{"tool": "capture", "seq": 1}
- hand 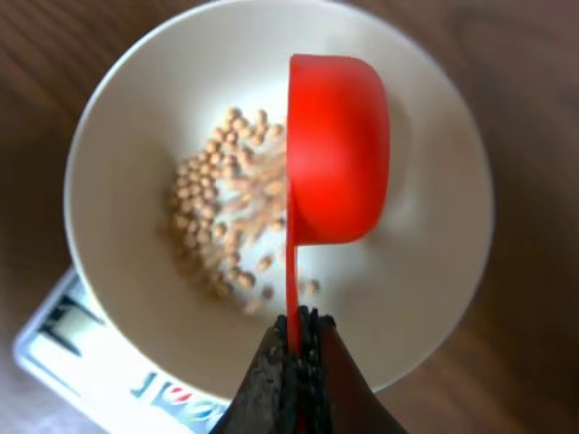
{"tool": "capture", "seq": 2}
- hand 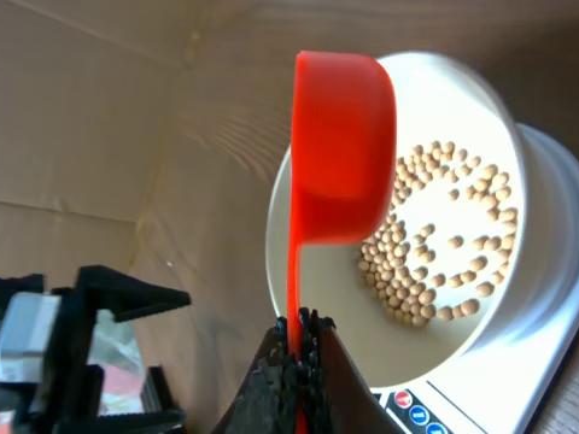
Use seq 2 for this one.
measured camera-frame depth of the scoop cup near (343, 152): 9.7 cm
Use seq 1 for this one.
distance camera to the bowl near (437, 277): 17.2 cm
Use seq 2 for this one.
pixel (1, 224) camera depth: 80.6 cm
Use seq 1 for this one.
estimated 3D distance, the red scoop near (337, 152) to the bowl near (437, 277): 9.7 cm
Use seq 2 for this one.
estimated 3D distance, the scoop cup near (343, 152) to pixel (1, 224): 93.6 cm
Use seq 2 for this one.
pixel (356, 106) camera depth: 9.9 cm
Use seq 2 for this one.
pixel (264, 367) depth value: 7.7 cm
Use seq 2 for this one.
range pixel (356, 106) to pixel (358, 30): 33.3 cm
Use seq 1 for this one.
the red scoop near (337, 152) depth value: 10.3 cm
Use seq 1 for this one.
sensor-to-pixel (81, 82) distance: 25.4 cm
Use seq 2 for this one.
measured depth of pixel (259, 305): 44.7 cm
